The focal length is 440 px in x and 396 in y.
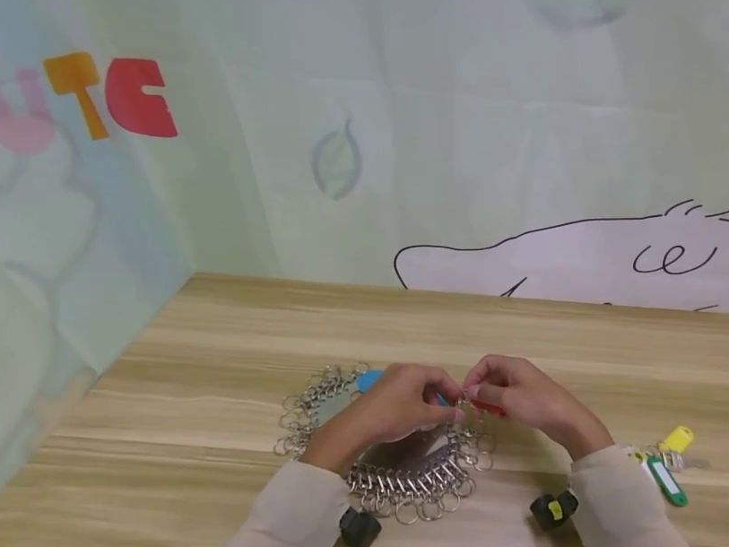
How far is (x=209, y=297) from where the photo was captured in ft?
2.292

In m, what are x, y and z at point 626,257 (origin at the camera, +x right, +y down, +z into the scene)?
(0.381, -0.025, 0.583)

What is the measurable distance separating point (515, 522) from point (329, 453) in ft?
0.673

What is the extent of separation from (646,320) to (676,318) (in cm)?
5.1

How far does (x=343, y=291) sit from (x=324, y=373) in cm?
16.4

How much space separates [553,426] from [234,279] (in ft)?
1.728

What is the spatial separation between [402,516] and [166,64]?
0.591 metres

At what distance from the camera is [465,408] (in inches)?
19.00

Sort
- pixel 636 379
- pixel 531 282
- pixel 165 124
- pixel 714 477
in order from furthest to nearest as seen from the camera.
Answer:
pixel 531 282
pixel 165 124
pixel 636 379
pixel 714 477

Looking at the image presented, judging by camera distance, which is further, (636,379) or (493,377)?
(636,379)

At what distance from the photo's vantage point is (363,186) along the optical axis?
1.949 ft

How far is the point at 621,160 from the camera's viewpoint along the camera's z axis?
1.613 ft

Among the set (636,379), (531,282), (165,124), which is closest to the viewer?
(636,379)

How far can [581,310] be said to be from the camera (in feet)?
2.078

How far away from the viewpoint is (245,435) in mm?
518

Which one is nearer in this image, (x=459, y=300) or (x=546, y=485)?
(x=546, y=485)

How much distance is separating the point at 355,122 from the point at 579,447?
1.508 feet

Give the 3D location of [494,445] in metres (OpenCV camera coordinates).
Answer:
(0.146, 0.216, 0.481)

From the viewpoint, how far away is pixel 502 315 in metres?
0.632

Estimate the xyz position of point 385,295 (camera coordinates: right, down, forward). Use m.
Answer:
(0.033, 0.037, 0.693)

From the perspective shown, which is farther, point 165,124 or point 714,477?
point 165,124

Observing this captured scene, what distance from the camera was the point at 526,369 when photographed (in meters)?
0.425

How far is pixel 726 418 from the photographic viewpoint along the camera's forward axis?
473 mm
